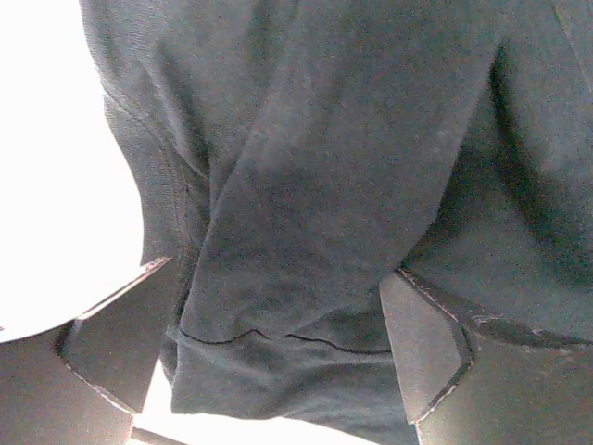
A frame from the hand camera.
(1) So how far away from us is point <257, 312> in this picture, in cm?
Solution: about 16.5 cm
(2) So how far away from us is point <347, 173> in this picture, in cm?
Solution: about 11.8 cm
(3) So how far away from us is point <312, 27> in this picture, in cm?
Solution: about 10.2 cm
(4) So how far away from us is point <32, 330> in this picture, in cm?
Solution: about 7.6 cm
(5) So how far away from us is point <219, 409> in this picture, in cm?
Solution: about 22.1 cm
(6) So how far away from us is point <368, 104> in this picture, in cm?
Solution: about 10.7 cm
